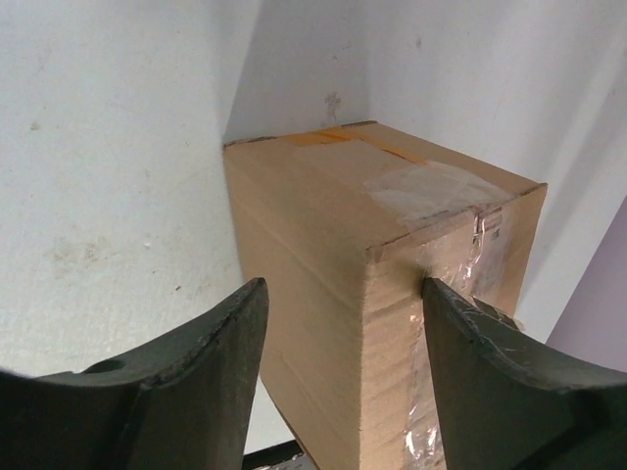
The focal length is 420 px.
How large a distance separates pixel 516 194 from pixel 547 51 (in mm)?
248

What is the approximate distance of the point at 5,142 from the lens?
164 millimetres

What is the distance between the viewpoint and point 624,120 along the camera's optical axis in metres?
0.489

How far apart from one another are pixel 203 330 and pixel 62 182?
0.120 meters

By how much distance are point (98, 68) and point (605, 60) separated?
0.456 metres

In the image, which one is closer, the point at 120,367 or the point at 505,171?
the point at 120,367

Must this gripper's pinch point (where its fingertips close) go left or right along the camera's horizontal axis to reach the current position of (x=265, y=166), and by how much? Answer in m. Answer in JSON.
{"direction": "left", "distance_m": 0.032}

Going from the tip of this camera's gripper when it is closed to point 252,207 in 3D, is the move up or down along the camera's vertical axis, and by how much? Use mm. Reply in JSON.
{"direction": "up", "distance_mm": 31}

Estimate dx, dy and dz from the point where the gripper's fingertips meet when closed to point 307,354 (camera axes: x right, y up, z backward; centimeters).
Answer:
(-1.4, -3.6, -4.2)

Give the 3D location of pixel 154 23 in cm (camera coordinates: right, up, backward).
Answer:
(-6.3, 8.4, -17.3)

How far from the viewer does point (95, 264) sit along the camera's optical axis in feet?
0.665

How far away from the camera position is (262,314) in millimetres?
138

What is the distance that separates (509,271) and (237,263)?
14.7 centimetres

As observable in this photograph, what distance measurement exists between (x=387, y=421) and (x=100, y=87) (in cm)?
17.8

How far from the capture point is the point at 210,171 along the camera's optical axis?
8.44 inches

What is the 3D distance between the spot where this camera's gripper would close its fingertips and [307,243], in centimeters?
2.3

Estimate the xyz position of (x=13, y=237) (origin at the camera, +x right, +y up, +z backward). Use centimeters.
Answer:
(-12.0, -0.1, -17.9)

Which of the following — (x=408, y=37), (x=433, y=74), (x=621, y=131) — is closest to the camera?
(x=408, y=37)

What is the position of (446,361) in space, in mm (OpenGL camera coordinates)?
(35, -33, -108)

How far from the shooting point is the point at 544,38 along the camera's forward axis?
32.4 centimetres

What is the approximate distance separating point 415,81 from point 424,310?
17.9 cm

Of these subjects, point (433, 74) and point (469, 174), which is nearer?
point (469, 174)

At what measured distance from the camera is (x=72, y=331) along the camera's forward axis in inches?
8.25

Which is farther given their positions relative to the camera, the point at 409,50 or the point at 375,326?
the point at 409,50

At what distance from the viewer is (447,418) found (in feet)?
0.351

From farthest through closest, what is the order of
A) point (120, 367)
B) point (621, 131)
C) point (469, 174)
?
point (621, 131)
point (469, 174)
point (120, 367)

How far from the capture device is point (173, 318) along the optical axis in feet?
0.785
